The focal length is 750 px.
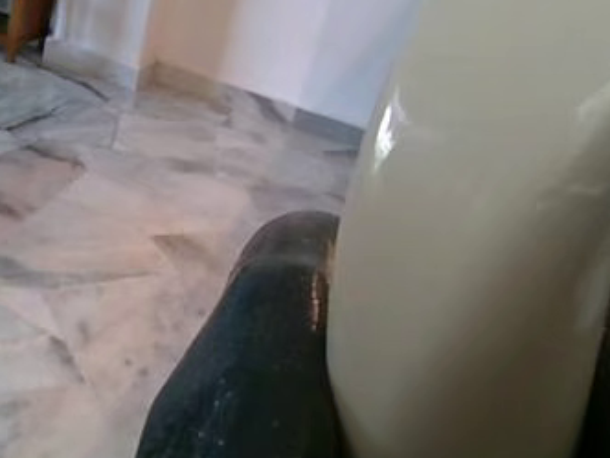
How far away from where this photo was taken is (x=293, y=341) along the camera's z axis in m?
0.064

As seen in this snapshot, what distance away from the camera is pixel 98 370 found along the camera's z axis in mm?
1206

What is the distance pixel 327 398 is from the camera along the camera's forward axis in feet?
0.201

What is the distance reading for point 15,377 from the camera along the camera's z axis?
1140mm

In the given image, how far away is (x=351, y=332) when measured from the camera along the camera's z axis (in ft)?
0.192

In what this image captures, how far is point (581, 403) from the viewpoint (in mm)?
58

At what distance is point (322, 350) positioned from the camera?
2.51 inches

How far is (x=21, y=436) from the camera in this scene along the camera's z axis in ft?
3.418

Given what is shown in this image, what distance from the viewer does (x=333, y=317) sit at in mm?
62
